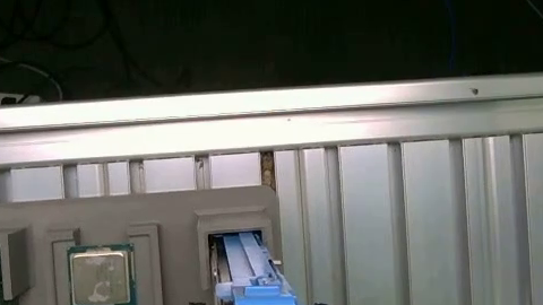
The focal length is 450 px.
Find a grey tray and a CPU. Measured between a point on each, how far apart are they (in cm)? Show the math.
Grey tray: at (172, 212), depth ≈ 26.4 cm
CPU: at (101, 277), depth ≈ 25.0 cm
Difference in the image plane ≈ 5.1 cm
Depth difference = 26.4 − 25.0 = 1.4 cm
Distance = √(difference in the image plane² + depth difference²) = √(5.1² + 1.4²) = 5.3 cm
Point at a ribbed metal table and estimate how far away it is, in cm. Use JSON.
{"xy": [442, 212], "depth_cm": 28.0}
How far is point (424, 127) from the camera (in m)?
0.279
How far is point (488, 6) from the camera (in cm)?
112.4
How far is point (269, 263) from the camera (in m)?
0.176
